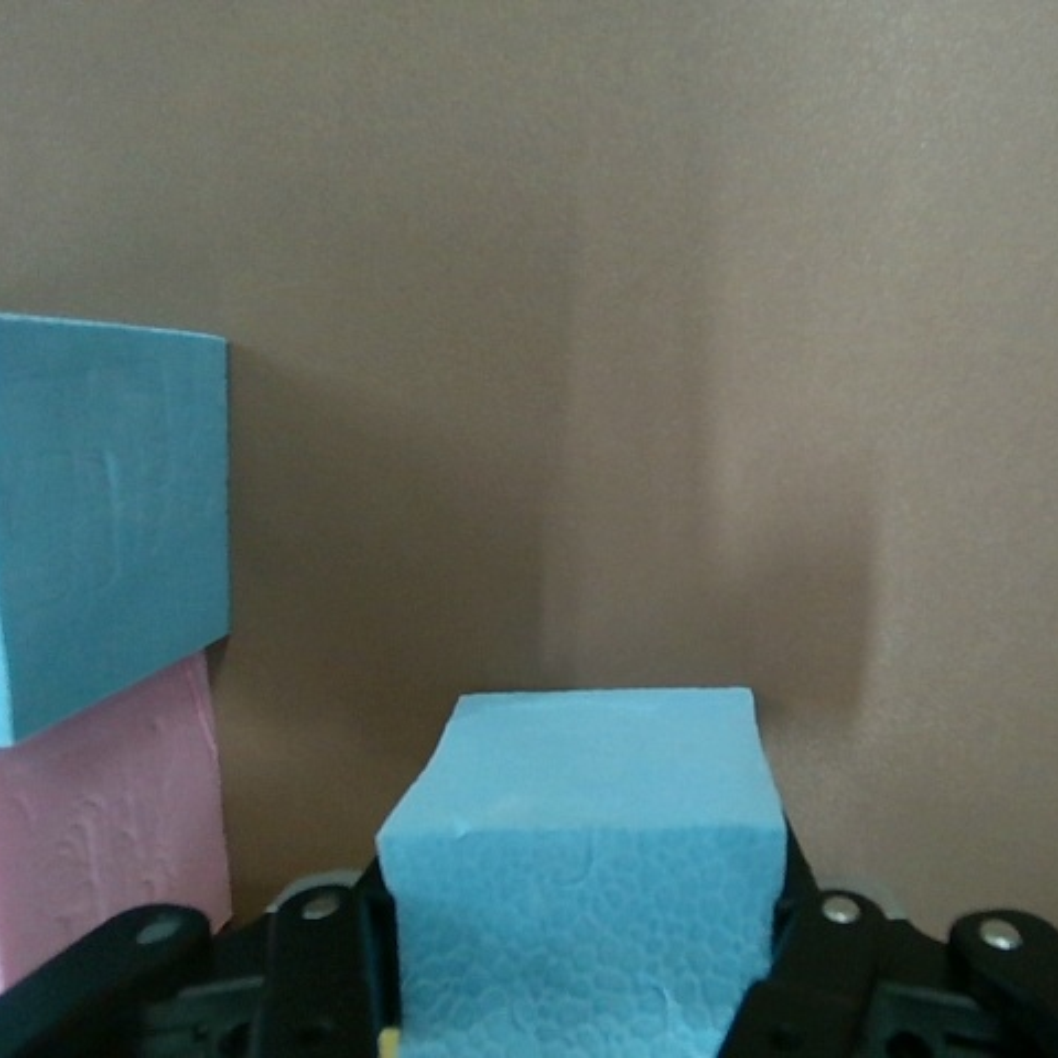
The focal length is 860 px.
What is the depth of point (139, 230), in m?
0.16
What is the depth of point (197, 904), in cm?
17.5
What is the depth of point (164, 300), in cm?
16.5
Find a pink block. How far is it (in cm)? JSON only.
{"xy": [82, 825], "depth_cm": 14.3}
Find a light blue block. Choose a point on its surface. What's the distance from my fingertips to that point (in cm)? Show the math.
Where the fingertips would meet: at (601, 861), depth ≈ 16.4 cm
Light blue block: at (82, 428), depth ≈ 12.8 cm
Forward = object depth - fingertip depth = 12.8 - 16.4 = -3.6 cm
Right of the fingertips ≈ -7.6 cm
Down from the fingertips ≈ -7.9 cm
Straight-line distance = √(forward² + right² + down²) = √((-3.6)² + (-7.6)² + (-7.9)²) = 11.5 cm
